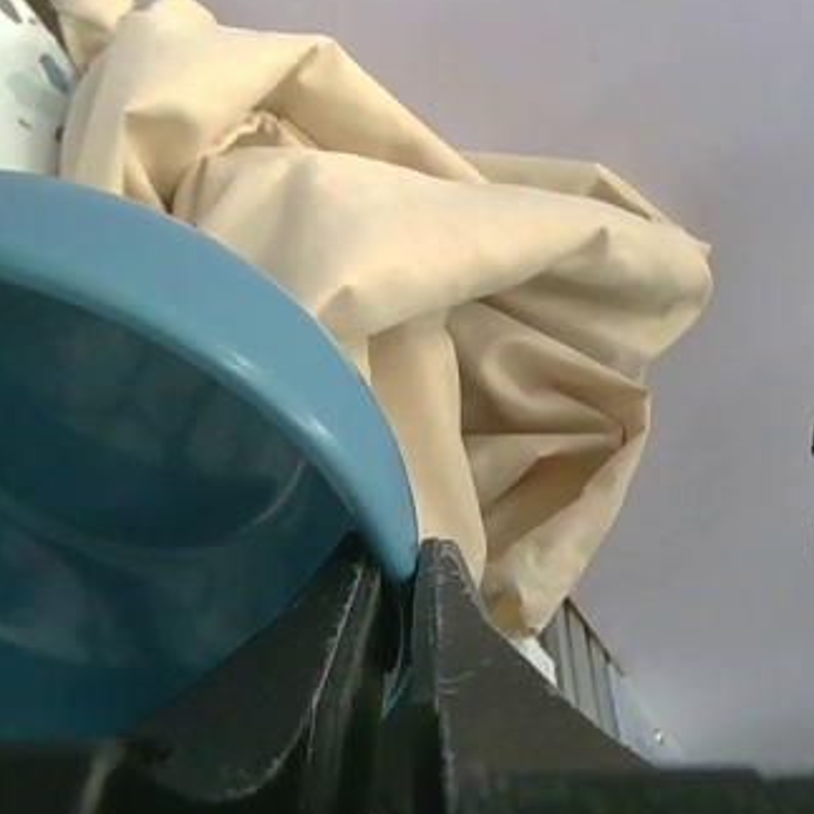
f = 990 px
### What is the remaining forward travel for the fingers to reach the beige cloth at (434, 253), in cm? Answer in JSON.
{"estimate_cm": 14.8}

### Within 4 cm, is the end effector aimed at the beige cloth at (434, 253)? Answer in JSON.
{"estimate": false}

